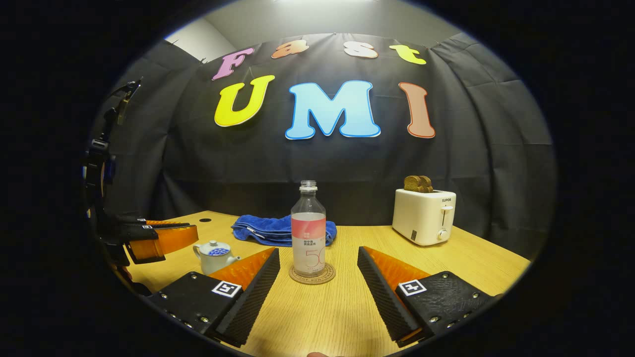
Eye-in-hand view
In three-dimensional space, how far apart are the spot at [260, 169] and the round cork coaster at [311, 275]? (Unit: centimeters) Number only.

49.6

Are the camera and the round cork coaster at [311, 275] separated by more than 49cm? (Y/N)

N

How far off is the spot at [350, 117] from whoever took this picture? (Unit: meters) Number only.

0.546

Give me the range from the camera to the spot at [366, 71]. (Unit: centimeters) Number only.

54.2

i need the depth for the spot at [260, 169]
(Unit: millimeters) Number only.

609

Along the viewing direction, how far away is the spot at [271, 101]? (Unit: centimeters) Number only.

59.5

